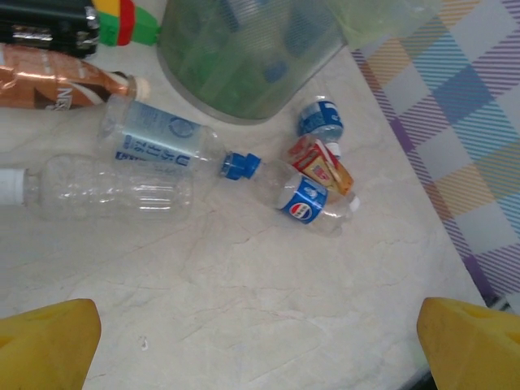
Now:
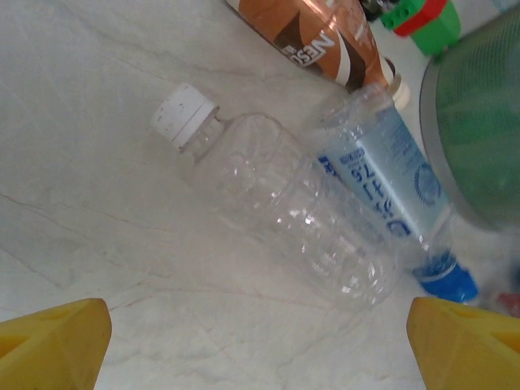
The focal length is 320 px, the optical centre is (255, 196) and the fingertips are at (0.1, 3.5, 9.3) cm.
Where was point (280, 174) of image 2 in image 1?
[85, 178]
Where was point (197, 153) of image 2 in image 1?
[36, 200]
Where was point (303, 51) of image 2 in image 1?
[58, 103]
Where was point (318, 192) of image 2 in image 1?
[113, 173]
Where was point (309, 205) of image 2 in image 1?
[114, 182]
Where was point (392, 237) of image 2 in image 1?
[183, 166]
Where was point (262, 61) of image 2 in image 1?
[41, 122]
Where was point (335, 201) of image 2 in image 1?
[127, 171]
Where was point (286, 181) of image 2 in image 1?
[91, 179]
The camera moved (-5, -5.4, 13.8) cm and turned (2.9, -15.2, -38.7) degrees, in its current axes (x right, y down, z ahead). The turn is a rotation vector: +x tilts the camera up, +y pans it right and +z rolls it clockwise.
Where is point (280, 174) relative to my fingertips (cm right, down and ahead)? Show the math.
In image 1: (85, 178)
Lens distortion: small
Without the rotation = (85, 178) rotated by (-2.9, 15.2, 38.7) degrees = (215, 127)
Parallax in x = 215 - 280 = -65 px
Pixels from centre = 215 - 255 = -40 px
Depth = (focal length · move right - pixels from centre · move ahead) / parallax = (320 · (-5) - (-40) · 13.8) / (-65) = (-1600 - (-552)) / (-65) = -1048 / (-65) = 16.1 cm
Right of the camera = (x - centre x) · depth / focal length = (280 - 255) · 16.1 / 320 = 1.3 cm
Down from the camera = (y - centre y) · depth / focal length = (174 - 196) · 16.1 / 320 = -1.1 cm
Offset = (right, down, depth) - fingertips = (1.3, -1.1, 16.1) - (0.1, 3.5, 9.3) = (1.2, -4.6, 6.8) cm
If I closed now, would that point be between the fingertips? no
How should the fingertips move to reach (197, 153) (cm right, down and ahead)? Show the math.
In image 1: (36, 200)
Lens distortion: too large to triangulate
Estimated depth ≈ 16.4 cm
Right of the camera = (x - centre x) · depth / focal length = (197 - 255) · 16.4 / 320 = -3.0 cm
Down from the camera = (y - centre y) · depth / focal length = (153 - 196) · 16.4 / 320 = -2.2 cm
Offset = (right, down, depth) - fingertips = (-3.0, -2.2, 16.4) - (0.1, 3.5, 9.3) = (-3.1, -5.7, 7.1) cm
If I closed now, would that point be between the fingertips? no
